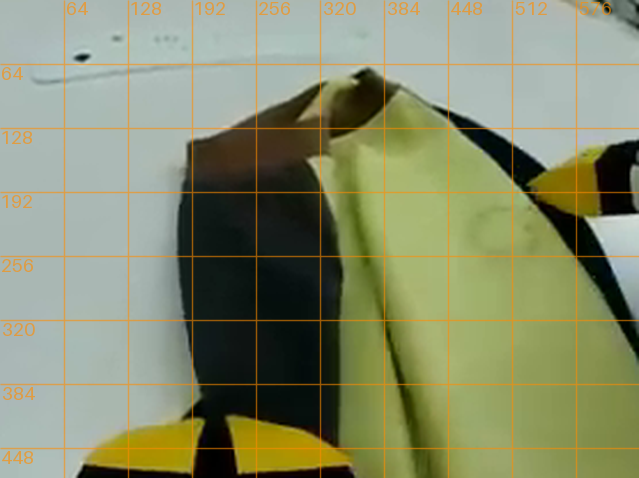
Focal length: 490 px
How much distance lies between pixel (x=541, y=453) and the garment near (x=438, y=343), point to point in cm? Best guess: 5.3 cm.
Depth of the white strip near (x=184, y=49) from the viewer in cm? Around 28.4 cm.
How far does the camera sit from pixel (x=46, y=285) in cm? Estimated at 14.3 cm.
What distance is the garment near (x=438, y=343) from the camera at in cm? It's roughly 15.9 cm from the lens.
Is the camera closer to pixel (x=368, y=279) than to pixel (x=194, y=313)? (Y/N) N.
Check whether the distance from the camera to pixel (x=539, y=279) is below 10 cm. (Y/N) N.
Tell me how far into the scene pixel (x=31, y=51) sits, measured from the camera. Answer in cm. The camera is 24.3 cm from pixel (x=31, y=51).
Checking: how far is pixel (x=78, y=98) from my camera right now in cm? The camera is 22.1 cm from pixel (x=78, y=98).
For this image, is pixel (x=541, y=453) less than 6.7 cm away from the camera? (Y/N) N.
